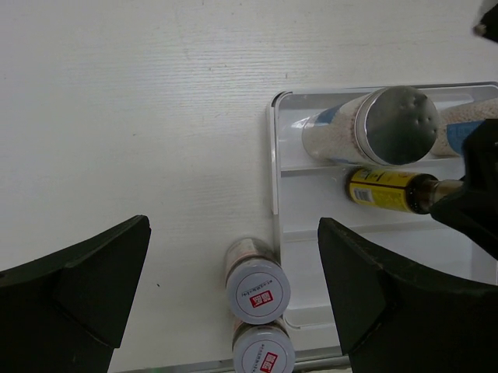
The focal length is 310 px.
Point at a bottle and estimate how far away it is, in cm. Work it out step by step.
Location: (258, 287)
Edge pixels: (226, 281), (288, 281)
Size in the image = 288 - 226 = 62 px
Physical size ≈ 5.9 cm
Depth = focal length × physical size / size in the image = 310 × 5.9 / 62 = 29.5 cm
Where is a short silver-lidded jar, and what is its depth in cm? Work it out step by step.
Location: (386, 127)
Edge pixels: (371, 93), (371, 163)
Size in the image = 163 - 93 = 70 px
Physical size ≈ 5.1 cm
Depth = focal length × physical size / size in the image = 310 × 5.1 / 70 = 22.6 cm
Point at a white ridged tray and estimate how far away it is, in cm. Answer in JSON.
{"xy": [308, 186], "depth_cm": 37.0}
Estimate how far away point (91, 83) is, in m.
0.345
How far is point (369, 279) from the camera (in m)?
0.088
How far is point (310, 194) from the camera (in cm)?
37.2
